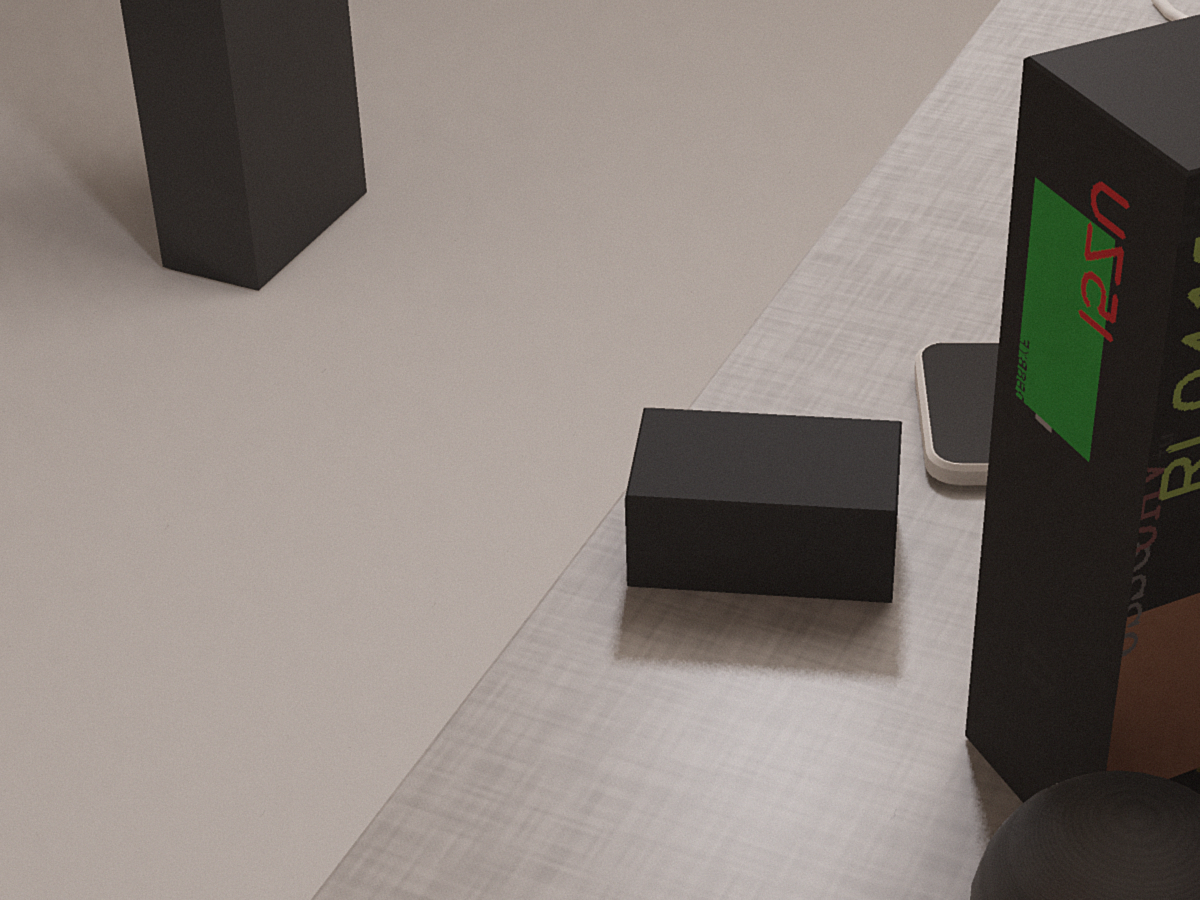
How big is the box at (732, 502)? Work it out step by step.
Actual size ≈ 7.5 cm
Edges: (625, 496), (897, 512)
Size in the image = √((897 − 625)² + (512 − 496)²) = 272 px
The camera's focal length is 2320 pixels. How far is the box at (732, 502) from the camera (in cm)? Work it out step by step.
Depth = focal length × actual size ÷ size in the image = 2320 × 7.5 ÷ 272 = 64.0 cm
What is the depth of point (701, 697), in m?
0.62
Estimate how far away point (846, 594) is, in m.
0.65
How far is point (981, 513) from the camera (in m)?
0.69
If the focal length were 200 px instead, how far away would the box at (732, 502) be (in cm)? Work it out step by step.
Depth = focal length × actual size ÷ size in the image = 200 × 7.5 ÷ 272 = 5.5 cm
